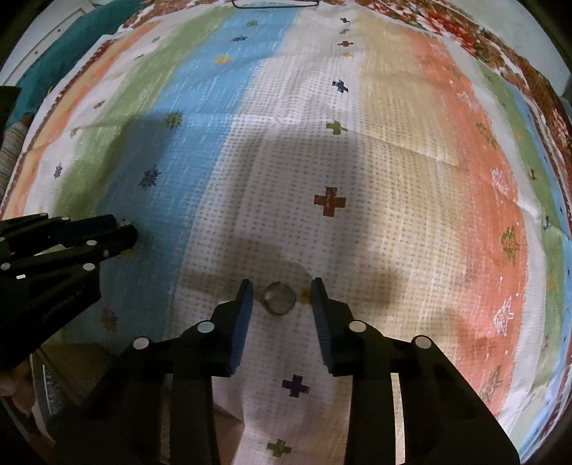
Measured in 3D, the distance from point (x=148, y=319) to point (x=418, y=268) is 7 in.
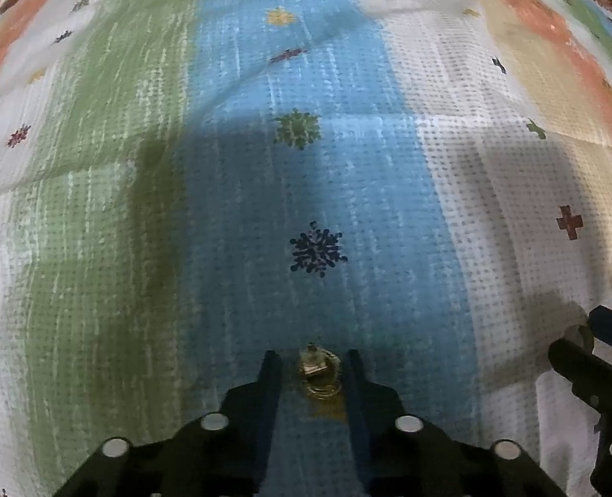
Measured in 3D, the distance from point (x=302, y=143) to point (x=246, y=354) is 4 in.
